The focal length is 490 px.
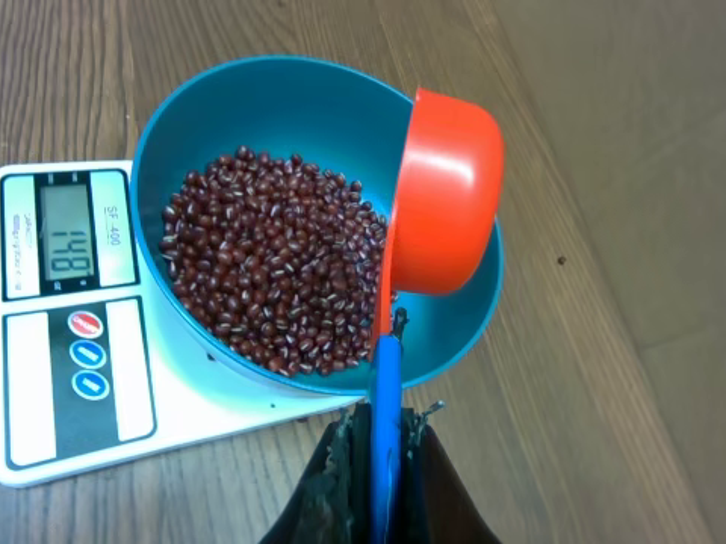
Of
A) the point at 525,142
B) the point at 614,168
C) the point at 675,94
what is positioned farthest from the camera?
the point at 525,142

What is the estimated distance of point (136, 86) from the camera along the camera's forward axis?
323 millimetres

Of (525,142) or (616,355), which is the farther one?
(525,142)

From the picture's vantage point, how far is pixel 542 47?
49.1 centimetres

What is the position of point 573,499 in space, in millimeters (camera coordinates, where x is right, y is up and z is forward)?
(143, -155, 323)

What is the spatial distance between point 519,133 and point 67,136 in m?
0.373

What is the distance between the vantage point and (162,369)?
23.9 centimetres

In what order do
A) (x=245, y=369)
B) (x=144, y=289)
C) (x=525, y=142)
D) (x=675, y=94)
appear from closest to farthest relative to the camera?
(x=245, y=369) < (x=144, y=289) < (x=675, y=94) < (x=525, y=142)

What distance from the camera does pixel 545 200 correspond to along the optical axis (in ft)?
1.455

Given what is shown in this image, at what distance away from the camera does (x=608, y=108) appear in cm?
42.5

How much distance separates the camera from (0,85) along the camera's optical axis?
28.9 cm

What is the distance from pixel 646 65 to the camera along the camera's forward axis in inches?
15.36

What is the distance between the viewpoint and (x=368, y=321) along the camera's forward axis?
0.267m

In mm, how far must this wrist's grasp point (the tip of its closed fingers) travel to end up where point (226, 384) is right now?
168

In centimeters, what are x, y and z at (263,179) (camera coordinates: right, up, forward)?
(-5.2, 4.9, 26.4)

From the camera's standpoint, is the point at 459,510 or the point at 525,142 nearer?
the point at 459,510

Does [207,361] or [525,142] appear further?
[525,142]

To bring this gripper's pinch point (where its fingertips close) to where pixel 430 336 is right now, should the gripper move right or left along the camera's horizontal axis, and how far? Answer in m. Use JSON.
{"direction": "right", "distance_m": 0.028}

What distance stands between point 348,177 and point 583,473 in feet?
0.853

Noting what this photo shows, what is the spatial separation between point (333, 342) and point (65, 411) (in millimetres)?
121

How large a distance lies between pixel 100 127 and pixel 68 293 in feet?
0.380

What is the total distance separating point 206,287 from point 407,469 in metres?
0.169

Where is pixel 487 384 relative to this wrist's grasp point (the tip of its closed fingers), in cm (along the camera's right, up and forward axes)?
(8.0, -4.3, 23.9)

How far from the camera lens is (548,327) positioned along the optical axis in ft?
1.244

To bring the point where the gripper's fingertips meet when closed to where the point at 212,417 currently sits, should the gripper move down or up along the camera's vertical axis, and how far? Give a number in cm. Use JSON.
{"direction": "down", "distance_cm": 3.5}

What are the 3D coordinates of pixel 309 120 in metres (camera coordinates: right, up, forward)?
(-0.029, 0.084, 0.274)

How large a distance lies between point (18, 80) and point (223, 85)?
0.150 metres
